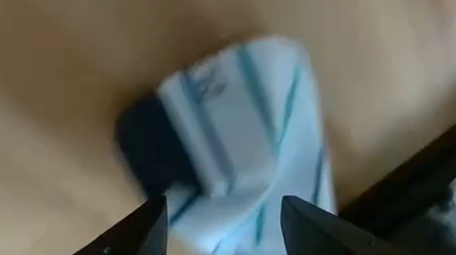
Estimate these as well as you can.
In the approach direction, what's the distance between the fingertips and the black frame rail at x=441, y=162, in centimeters? Format: JSON -> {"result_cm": 6.1}
Is the black frame rail at x=441, y=162 positioned to the left or right of the gripper in this frame? Format: JSON -> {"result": "right"}
